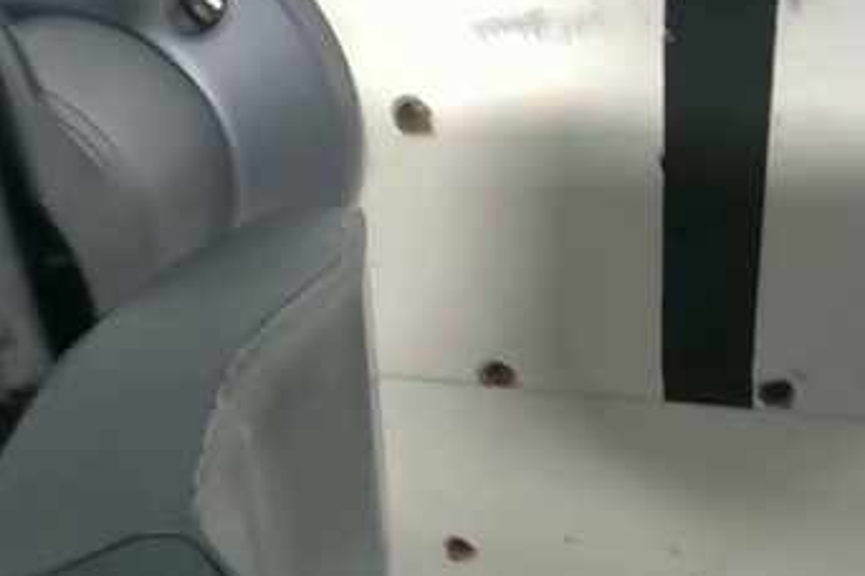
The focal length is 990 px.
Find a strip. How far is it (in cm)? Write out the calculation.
Location: (722, 54)
Edge pixels: (664, 54), (773, 55)
Apparent size = sqrt((773 - 664)^2 + (55 - 54)^2) = 109 px
Physical size: about 2.0 cm
Distance from the camera = focal length * physical size / apparent size = 990 * 2.0 / 109 = 18.2 cm
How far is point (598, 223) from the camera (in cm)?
21.5
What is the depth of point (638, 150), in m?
0.20
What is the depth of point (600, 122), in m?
0.20
